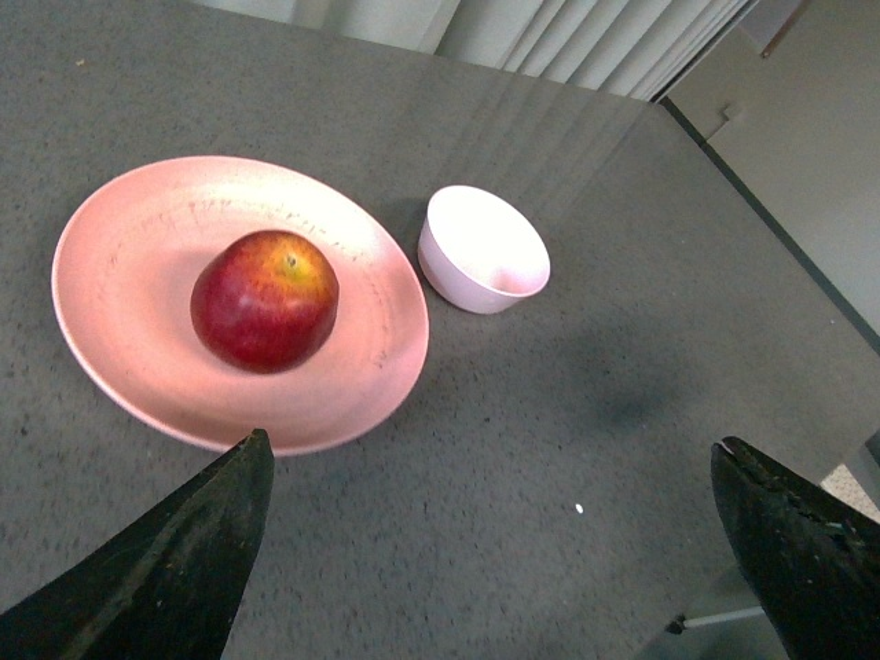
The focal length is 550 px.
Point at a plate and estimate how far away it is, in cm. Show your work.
Pixel: (132, 250)
Edge pixels: (53, 289), (427, 321)
Size in the image = √((427 - 53)² + (321 - 289)²) = 375 px
True size ≈ 21.7 cm
Depth = focal length × true size / size in the image = 550 × 21.7 / 375 = 31.8 cm
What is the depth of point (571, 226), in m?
0.62
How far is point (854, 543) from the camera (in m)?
0.07
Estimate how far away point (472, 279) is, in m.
0.41
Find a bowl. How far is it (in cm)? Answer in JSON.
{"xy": [484, 257], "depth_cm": 50.5}
